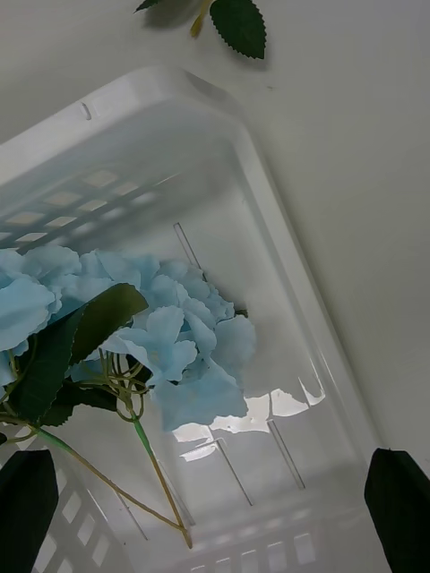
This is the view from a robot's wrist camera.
the blue flowers at [152, 331] camera distance:
183 millimeters
range to pixel [83, 375]:
221 millimeters
depth at pixel [400, 284]:
269 millimeters
pixel [208, 563] distance from viewpoint:
316 millimeters
farther item, pixel [230, 440] vs pixel [190, 310]:
pixel [230, 440]
distance between the blue flowers at [152, 331] and pixel [286, 294]:
121 millimeters
pixel [286, 294] distance from lens:
266 millimeters
